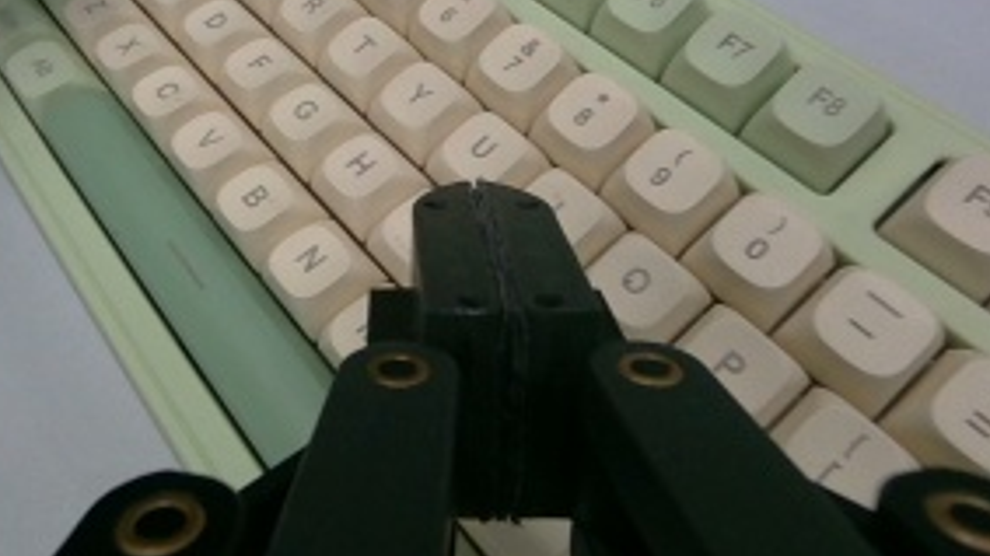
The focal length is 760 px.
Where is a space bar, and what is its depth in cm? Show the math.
Pixel: (257, 361)
Edges: (148, 291), (223, 239)
Apparent span = sqrt((223 - 148)^2 + (291 - 239)^2) = 91 px
True span ≈ 1.7 cm
Distance = focal length * true span / apparent span = 760 * 1.7 / 91 = 14.2 cm
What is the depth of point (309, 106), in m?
0.16
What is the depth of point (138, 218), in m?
0.15
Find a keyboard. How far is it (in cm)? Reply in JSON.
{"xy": [330, 22], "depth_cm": 16.9}
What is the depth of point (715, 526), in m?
0.05
